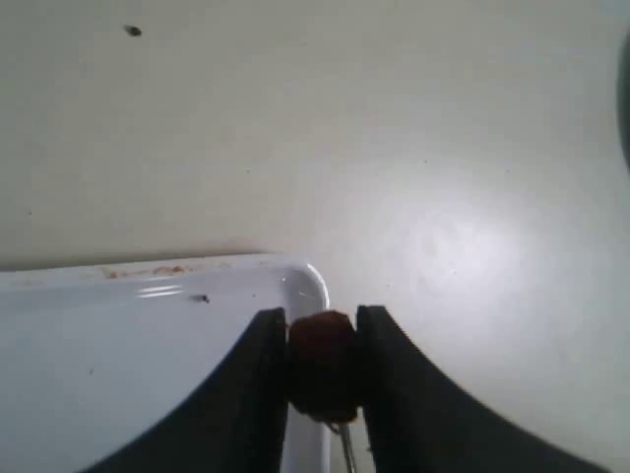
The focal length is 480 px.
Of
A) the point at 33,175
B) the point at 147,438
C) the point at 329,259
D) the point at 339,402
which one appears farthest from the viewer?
the point at 329,259

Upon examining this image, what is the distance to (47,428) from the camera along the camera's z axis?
17.9cm

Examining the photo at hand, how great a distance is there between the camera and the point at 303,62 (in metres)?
0.259

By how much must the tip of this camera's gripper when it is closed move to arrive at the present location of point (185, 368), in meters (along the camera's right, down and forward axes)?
(-0.058, 0.035, 0.094)

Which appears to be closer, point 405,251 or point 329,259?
point 329,259

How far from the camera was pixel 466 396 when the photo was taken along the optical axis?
0.077 m

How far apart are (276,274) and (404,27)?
0.183 metres

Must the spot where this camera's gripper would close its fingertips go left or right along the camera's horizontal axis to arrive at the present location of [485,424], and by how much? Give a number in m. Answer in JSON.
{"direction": "right", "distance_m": 0.022}

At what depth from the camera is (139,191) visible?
20.2cm

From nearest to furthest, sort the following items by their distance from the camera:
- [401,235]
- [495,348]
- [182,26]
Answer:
[182,26]
[401,235]
[495,348]

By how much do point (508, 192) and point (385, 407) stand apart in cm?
35.0

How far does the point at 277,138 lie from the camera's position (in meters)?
0.248

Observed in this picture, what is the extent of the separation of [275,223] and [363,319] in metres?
0.144

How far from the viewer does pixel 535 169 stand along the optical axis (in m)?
0.433

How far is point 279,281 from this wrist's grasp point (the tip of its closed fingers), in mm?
128

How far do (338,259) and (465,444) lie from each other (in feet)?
0.705

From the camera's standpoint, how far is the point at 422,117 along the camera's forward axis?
32.7cm

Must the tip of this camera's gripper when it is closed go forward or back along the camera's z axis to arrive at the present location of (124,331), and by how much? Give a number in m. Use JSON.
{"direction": "forward", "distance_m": 0.077}

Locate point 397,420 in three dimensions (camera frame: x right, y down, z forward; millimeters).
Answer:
(14, 33, 79)

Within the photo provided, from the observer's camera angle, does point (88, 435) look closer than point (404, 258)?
Yes

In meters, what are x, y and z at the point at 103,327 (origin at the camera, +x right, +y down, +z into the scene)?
(-0.082, 0.044, 0.191)

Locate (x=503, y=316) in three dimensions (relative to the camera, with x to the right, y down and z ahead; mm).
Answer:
(156, 84, 400)

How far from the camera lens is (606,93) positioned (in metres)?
0.539

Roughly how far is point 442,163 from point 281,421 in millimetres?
264

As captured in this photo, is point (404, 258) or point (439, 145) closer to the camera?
point (404, 258)

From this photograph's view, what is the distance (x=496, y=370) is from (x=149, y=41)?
348mm

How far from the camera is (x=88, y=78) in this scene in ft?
0.618
